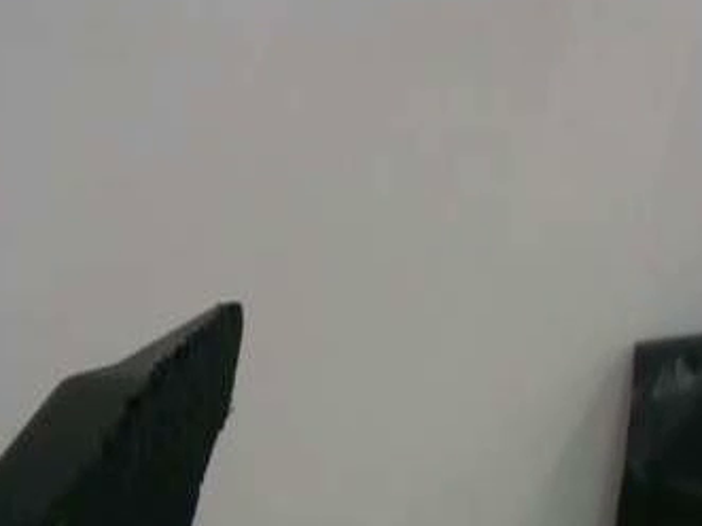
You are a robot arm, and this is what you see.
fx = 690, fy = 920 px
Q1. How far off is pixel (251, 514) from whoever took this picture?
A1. 0.462 meters

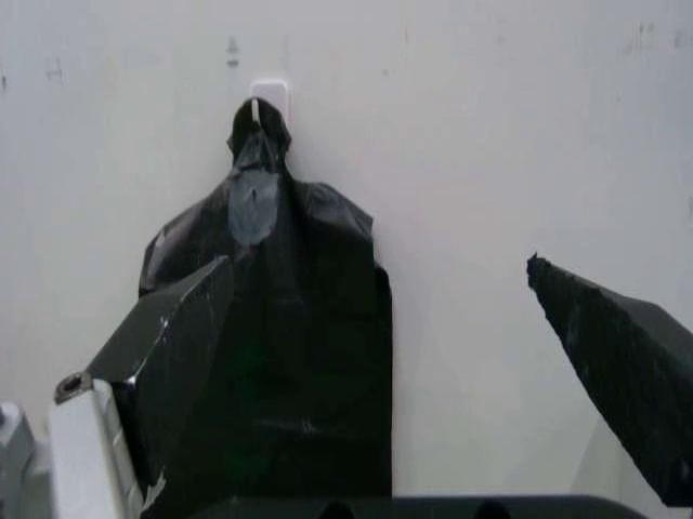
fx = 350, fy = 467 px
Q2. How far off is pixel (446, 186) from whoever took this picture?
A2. 0.380 meters

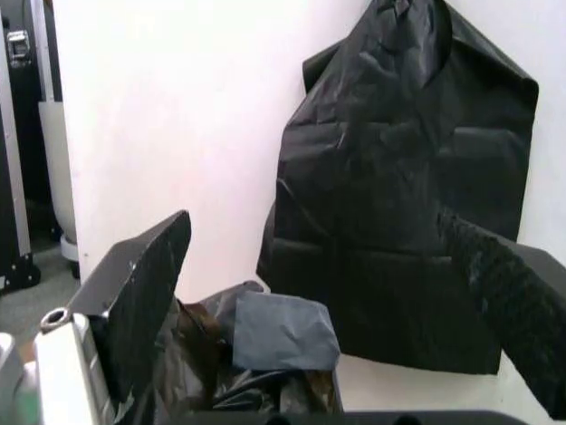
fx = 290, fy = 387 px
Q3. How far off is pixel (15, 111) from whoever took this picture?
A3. 1.150 meters

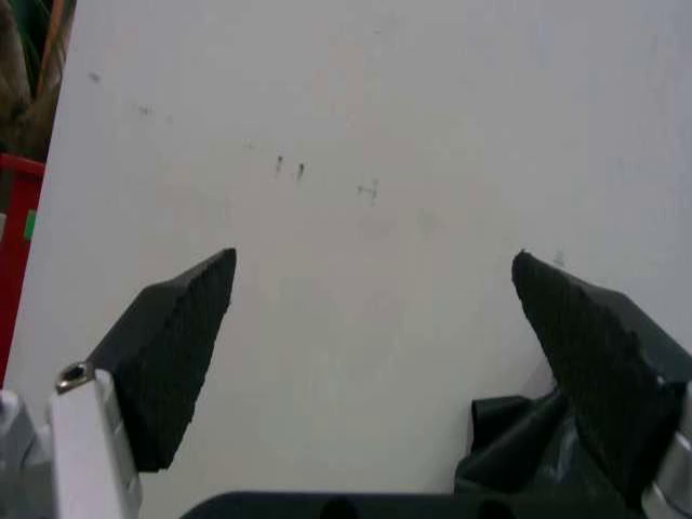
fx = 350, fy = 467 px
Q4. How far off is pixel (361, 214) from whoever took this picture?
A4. 0.473 meters

